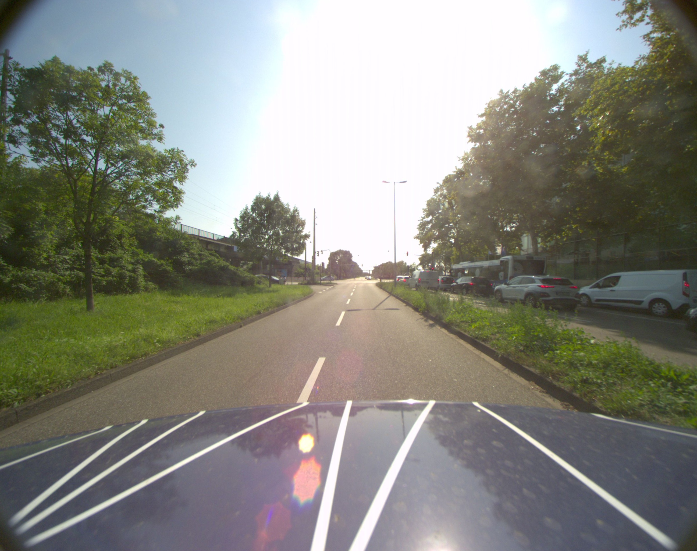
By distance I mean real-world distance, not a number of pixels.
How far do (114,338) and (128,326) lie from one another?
1286 millimetres

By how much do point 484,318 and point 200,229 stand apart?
115 ft

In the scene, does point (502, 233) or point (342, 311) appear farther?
point (502, 233)

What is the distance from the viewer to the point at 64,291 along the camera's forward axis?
28.4 ft

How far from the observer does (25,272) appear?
346 inches

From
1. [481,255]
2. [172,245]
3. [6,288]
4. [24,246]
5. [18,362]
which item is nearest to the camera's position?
[18,362]

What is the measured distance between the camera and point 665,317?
9.00 meters

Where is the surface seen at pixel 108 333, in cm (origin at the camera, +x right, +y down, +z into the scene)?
(-621, 143, 630)

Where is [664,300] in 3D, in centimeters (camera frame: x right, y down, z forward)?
(1161, 82, 904)

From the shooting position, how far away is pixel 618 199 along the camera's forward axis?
49.1 ft

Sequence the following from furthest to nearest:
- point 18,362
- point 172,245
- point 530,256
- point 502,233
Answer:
point 502,233 > point 172,245 > point 530,256 > point 18,362

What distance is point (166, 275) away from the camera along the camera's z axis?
1351 centimetres

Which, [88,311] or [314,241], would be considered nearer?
[88,311]

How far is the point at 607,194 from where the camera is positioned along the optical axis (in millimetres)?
15522

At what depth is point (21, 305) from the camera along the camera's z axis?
758 centimetres

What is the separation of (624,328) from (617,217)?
50.9ft

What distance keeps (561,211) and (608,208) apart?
7.76 feet

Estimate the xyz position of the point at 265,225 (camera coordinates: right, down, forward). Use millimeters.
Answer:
(-7409, -4641, 21523)

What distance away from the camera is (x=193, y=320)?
26.2ft

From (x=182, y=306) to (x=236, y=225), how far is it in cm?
1122

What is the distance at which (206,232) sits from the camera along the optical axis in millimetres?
33554

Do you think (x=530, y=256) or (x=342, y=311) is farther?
(x=530, y=256)

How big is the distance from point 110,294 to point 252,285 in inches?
480
